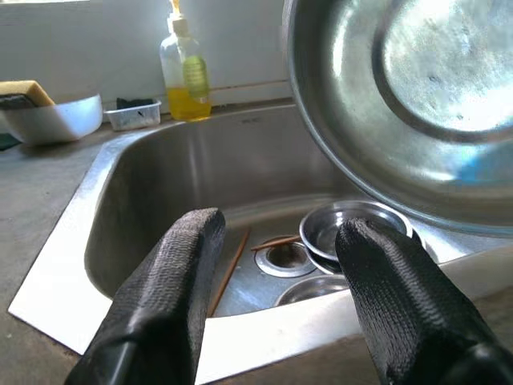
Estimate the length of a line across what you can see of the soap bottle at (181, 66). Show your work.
Real span ≈ 6.8 cm
Opposite edges: (163, 70), (204, 63)
Span in pixels = √((204 − 163)² + (70 − 63)²) = 42 px
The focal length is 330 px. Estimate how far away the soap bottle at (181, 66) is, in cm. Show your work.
Depth = focal length × real span / span in pixels = 330 × 6.8 / 42 = 53.4 cm
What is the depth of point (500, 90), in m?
0.155
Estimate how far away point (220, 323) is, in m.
0.143
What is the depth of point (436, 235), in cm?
50.0
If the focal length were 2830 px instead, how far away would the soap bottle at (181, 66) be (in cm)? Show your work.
Depth = focal length × real span / span in pixels = 2830 × 6.8 / 42 = 458.2 cm
